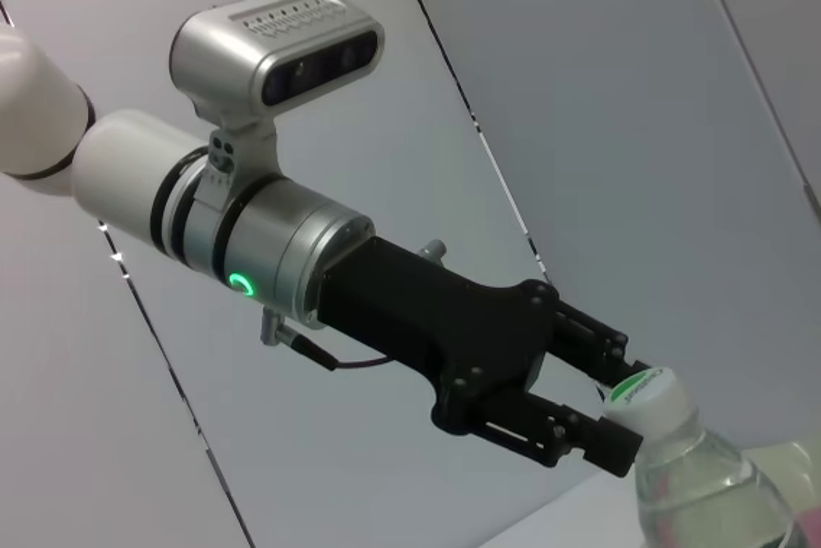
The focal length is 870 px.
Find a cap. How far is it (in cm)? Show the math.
Position in the image: (646, 394)
Edge pixels: (621, 424), (681, 384)
Size in pixels = sqrt((681 - 621)**2 + (424 - 384)**2) = 72 px
Actual size ~ 3.1 cm
Distance = focal length * actual size / size in pixels = 870 * 3.1 / 72 = 37.5 cm
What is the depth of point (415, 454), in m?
0.90
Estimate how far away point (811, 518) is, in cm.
47.7
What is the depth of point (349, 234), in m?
0.38
